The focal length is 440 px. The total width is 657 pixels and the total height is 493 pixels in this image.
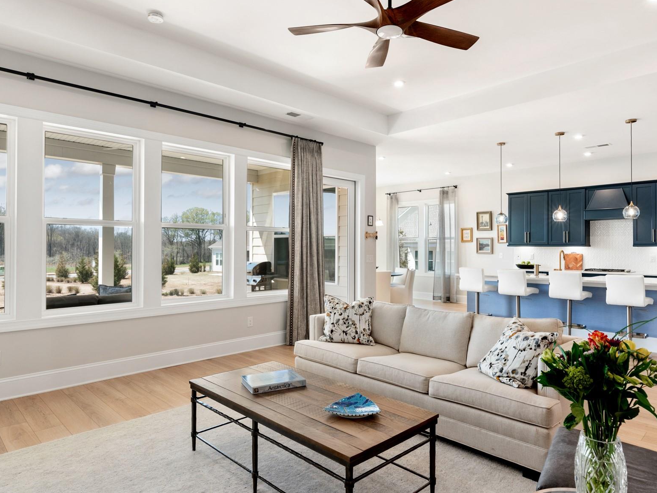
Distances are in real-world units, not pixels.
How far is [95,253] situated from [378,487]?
3.49 meters

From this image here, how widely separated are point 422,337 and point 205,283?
110 inches

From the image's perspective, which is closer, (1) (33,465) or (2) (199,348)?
(1) (33,465)

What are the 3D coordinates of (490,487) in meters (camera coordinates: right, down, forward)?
(0.86, 1.27, 2.27)

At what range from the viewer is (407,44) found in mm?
3997

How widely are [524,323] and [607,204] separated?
5658mm

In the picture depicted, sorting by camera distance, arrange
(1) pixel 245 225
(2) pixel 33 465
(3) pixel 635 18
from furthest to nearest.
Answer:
(1) pixel 245 225 → (3) pixel 635 18 → (2) pixel 33 465

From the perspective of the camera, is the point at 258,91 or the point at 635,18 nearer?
the point at 635,18

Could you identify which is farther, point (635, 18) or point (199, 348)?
point (199, 348)

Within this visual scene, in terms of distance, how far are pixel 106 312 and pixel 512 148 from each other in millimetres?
5908

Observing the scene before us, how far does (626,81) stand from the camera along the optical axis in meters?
4.01

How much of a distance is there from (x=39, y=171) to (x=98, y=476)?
2.65 meters

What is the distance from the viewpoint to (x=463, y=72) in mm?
4559

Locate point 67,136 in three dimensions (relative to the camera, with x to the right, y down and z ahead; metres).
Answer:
(-2.37, -1.00, 4.21)

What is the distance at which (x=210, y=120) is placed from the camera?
5021mm

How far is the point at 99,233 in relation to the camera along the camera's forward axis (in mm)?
4445

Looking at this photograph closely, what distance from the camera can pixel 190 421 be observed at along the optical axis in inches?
129

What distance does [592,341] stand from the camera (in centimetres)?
124

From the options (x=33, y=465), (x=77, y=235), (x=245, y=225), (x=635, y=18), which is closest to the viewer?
(x=33, y=465)

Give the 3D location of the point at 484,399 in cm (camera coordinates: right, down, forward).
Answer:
(91, 89, 251)

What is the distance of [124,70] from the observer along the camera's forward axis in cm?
409

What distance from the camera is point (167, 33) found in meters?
3.96

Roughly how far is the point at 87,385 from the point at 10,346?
2.28 ft
